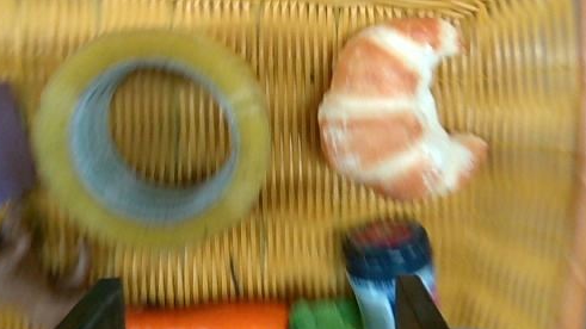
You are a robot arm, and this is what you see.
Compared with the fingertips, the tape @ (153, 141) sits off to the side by 7 cm to the left.
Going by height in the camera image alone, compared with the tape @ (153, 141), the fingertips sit lower.
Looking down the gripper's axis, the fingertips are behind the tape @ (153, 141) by 11 cm.
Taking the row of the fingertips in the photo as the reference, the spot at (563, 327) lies below it.
